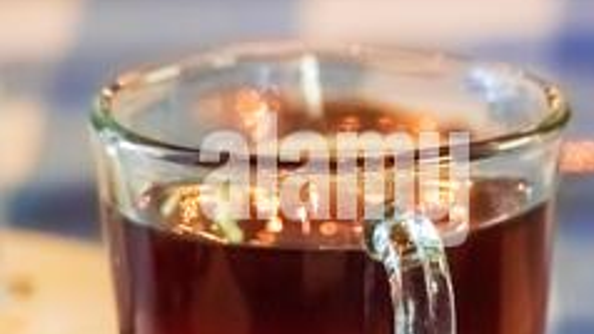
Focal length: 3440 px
**real length of the cup rim at (x=340, y=56)? In mm, please.**
roughly 89mm

**depth from camera for the clear glass cup at (x=328, y=277)
In mm, please.**
roughly 595mm

